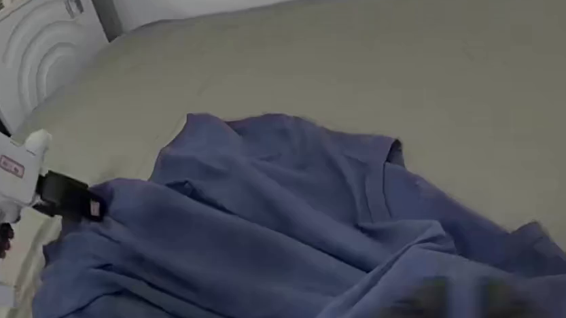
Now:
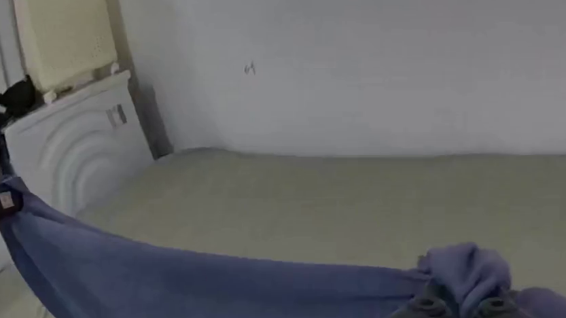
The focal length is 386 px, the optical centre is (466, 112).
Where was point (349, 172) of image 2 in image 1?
[304, 4]
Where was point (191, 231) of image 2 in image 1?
[162, 67]
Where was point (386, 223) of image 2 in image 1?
[343, 23]
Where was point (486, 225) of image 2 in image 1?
[431, 14]
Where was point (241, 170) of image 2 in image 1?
[200, 23]
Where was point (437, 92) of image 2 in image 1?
out of view
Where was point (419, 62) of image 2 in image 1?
out of view
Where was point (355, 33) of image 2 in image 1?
out of view
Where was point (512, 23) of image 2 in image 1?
out of view
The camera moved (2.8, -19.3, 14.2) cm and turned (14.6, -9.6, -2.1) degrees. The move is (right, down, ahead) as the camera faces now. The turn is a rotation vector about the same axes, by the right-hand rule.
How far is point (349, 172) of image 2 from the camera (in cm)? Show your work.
In image 1: (304, 4)
Lens distortion: too large to triangulate
Depth: about 90.8 cm
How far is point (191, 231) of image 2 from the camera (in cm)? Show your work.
In image 1: (162, 67)
Lens distortion: too large to triangulate
Depth: about 68.4 cm
